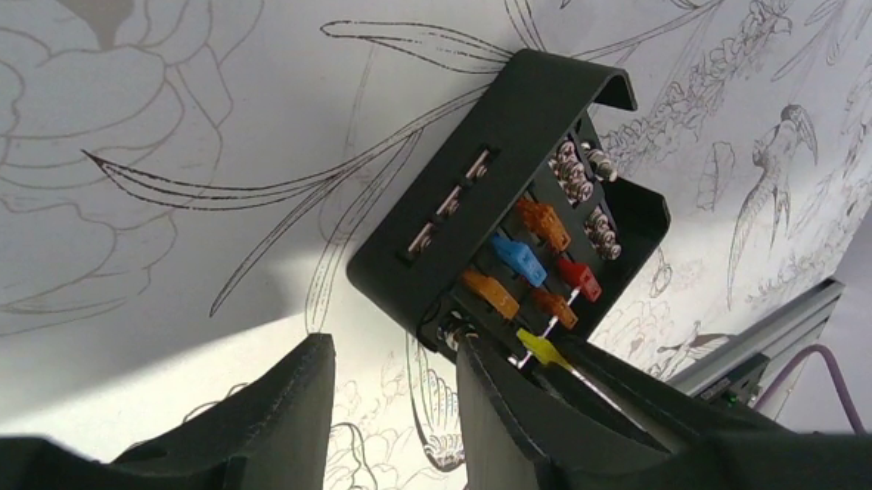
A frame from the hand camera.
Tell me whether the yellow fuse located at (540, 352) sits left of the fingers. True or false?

false

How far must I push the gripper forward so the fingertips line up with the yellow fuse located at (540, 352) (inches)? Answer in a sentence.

The approach depth from the fingertips to the yellow fuse located at (540, 352) is about 0.5 in.

